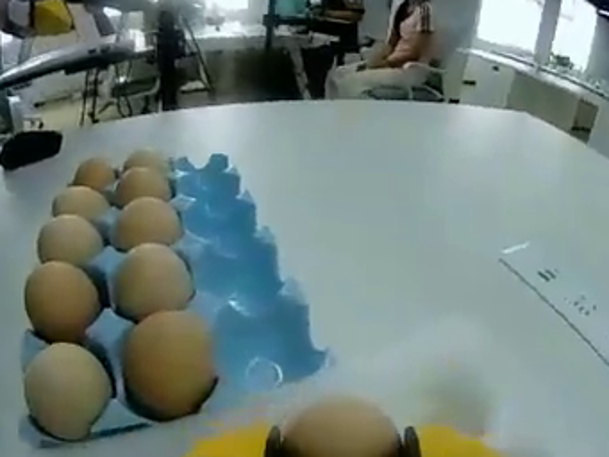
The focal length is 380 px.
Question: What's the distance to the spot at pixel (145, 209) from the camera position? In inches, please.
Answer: Roughly 7.8 in from the viewpoint.

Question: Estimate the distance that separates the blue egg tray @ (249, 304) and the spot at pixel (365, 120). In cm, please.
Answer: They're about 42.1 cm apart.

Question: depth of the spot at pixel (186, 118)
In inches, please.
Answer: The camera is 20.1 in from the spot at pixel (186, 118).

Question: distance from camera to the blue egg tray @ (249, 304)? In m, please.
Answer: It's 0.188 m away.

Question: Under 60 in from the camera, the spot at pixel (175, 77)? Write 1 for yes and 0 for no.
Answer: 1

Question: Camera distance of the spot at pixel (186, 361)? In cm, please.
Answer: 13.1 cm from the camera.

